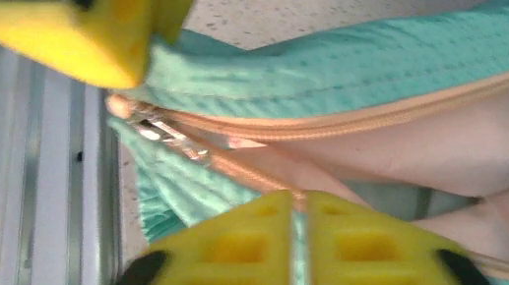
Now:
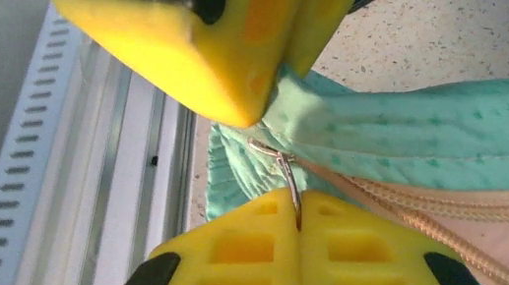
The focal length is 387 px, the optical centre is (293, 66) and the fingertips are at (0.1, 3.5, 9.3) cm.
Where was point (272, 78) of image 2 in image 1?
[146, 46]
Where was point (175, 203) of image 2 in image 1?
[107, 194]
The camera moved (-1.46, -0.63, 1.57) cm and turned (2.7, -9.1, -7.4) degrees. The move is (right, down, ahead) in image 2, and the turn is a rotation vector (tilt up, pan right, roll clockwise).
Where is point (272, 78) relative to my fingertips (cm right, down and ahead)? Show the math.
Match in image 1: (146, 46)
Lens distortion: small
Corrected for the turn = (146, 46) rotated by (-2.7, 9.1, 7.4) degrees = (215, 51)
Shift in x = 215 - 272 = -57 px
Pixels from centre = 215 - 293 = -78 px
Depth = (focal length · move right - pixels from centre · move ahead) / shift = (387 · (-1.46) - (-78) · 1.57) / (-57) = (-565.02 - (-122.46)) / (-57) = -442.56 / (-57) = 7.8 cm
Right of the camera = (x - centre x) · depth / focal length = (272 - 293) · 7.8 / 387 = -0.4 cm
Down from the camera = (y - centre y) · depth / focal length = (78 - 66) · 7.8 / 387 = 0.2 cm
Offset = (right, down, depth) - fingertips = (-0.4, 0.2, 7.8) - (0.1, 3.5, 9.3) = (-0.5, -3.3, -1.5) cm
Between the fingers? no
